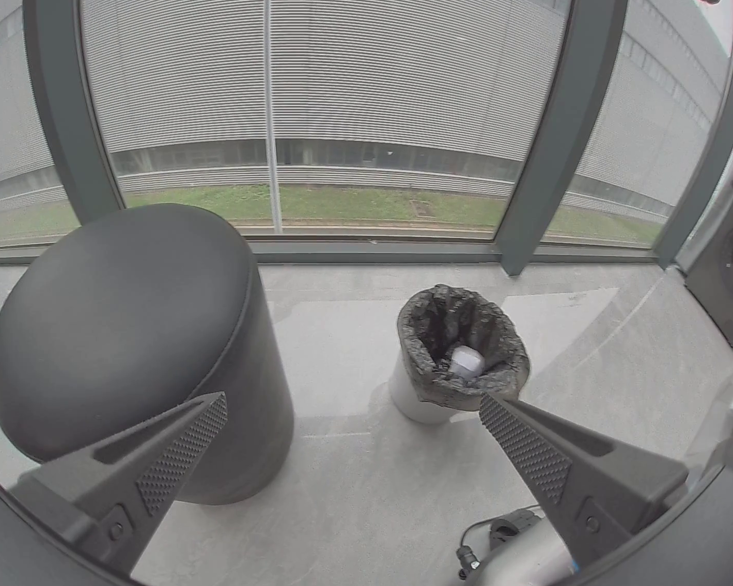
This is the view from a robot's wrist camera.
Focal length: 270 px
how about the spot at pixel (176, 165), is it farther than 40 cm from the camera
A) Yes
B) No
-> A
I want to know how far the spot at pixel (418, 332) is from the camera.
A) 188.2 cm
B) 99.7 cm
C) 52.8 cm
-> C
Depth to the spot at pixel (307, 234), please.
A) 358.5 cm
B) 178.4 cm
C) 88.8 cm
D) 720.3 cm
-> C
